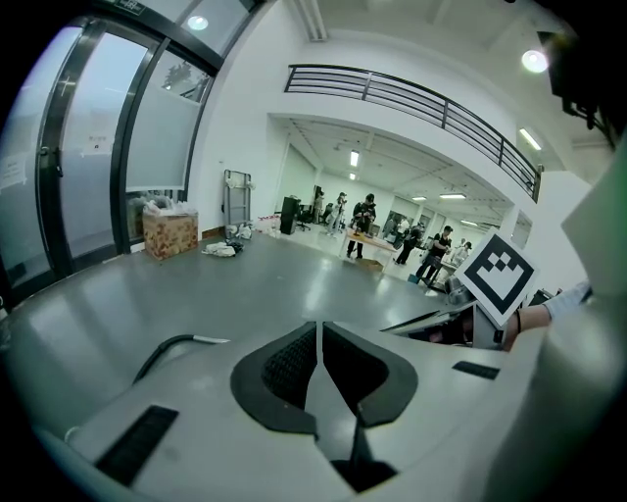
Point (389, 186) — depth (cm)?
512.8 cm.
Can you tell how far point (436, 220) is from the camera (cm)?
521.4 cm.
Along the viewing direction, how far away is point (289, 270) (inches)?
74.3 in.
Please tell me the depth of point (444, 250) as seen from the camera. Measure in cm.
273.2 cm.
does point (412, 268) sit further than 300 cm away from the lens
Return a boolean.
True
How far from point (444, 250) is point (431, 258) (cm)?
53.8 cm.
